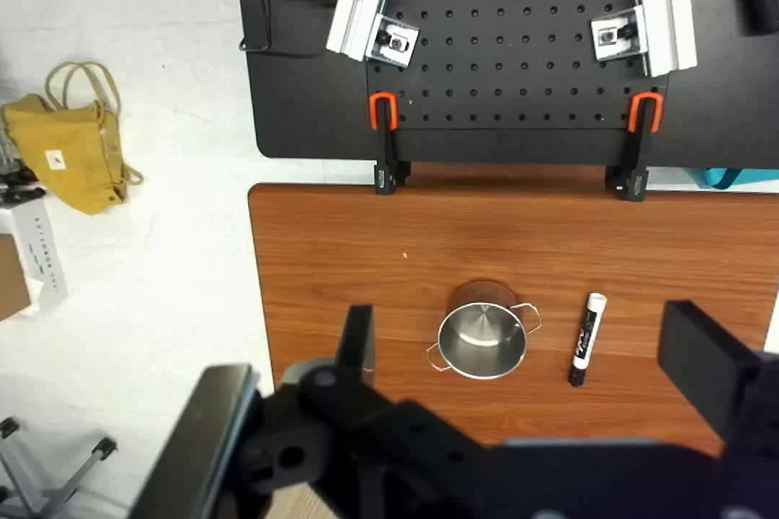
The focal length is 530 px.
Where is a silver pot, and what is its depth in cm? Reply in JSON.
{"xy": [484, 353], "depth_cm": 64.1}
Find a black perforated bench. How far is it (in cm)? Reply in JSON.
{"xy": [500, 65], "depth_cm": 54.8}
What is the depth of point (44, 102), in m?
1.45
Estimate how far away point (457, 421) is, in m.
0.71
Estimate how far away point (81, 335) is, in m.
1.74
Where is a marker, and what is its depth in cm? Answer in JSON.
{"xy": [587, 339], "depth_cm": 62.6}
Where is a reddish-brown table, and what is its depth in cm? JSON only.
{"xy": [327, 245], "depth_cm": 64.3}
